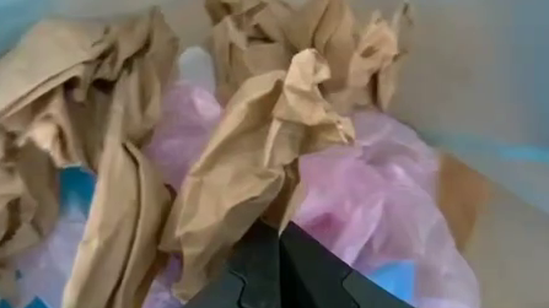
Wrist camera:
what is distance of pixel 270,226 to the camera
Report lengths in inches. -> About 3.8 in.
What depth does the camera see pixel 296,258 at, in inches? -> About 3.1 in.
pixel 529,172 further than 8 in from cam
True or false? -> True.
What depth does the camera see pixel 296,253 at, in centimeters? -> About 8.2 cm.
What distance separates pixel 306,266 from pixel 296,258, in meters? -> About 0.004 m.
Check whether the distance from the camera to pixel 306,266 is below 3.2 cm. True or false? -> False.
